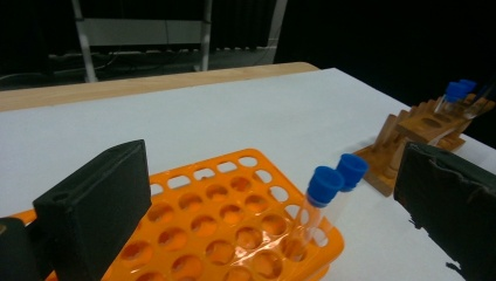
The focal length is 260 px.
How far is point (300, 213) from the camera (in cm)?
15.6
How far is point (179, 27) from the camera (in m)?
1.691
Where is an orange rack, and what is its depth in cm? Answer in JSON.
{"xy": [212, 231], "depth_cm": 17.9}
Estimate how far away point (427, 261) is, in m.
0.240
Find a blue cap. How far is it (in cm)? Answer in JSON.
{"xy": [325, 184], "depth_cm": 13.1}
